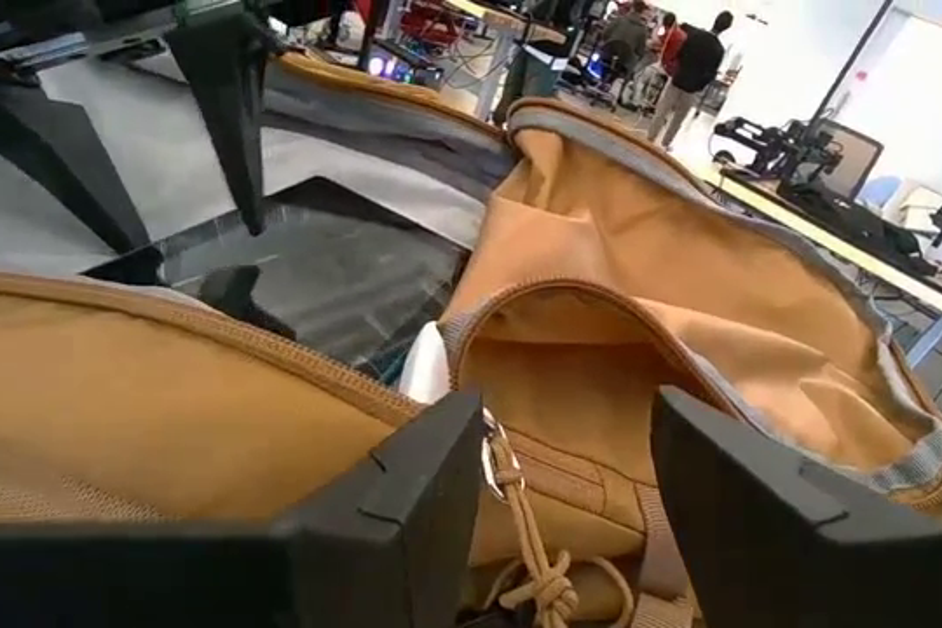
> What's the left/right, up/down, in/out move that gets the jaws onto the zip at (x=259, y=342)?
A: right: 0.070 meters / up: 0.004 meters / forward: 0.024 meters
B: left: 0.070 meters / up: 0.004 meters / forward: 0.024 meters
B
